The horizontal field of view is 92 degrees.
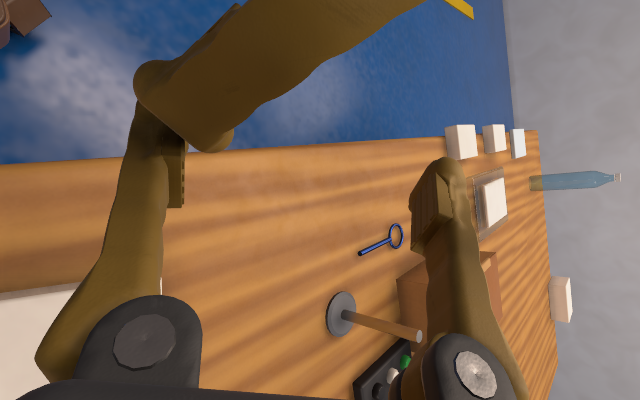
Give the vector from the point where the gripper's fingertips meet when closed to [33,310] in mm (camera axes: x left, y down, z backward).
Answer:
(202, 100, -87)

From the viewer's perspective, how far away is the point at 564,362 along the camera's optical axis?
4.244m

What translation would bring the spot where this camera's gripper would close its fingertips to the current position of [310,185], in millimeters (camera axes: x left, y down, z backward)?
(11, -1, -330)

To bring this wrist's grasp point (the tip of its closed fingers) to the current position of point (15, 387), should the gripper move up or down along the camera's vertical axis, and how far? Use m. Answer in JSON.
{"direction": "down", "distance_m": 0.150}

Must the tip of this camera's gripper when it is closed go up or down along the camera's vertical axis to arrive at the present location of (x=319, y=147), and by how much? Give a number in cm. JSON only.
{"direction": "up", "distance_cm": 6.2}

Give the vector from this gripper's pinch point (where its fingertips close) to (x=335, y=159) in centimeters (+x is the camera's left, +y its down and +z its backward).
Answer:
(-2.9, -4.6, -37.2)

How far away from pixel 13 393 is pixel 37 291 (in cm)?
6.7

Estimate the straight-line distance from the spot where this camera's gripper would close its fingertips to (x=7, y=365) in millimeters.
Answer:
261

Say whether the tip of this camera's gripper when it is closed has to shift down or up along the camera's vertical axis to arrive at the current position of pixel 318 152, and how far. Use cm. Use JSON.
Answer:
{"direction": "up", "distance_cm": 5.3}

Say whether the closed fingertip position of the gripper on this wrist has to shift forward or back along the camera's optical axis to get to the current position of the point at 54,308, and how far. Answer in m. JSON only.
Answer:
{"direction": "forward", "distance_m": 0.095}

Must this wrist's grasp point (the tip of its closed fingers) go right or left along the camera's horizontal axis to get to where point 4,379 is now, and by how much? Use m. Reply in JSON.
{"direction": "left", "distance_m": 0.211}

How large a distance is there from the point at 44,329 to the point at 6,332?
0.065 feet

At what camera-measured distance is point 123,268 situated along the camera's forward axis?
0.204 feet

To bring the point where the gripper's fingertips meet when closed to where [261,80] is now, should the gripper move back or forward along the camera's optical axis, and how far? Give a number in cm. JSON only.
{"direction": "back", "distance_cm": 6.1}

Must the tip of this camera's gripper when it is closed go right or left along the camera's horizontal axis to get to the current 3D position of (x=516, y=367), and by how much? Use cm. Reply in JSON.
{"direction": "right", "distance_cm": 4.9}

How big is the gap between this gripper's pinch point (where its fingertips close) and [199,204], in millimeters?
249

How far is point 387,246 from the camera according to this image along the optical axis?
601 mm

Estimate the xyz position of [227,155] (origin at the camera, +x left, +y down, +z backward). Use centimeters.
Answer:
(11.2, -5.4, -37.3)

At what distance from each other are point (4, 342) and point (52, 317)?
0.027m

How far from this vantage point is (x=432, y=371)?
0.063 m
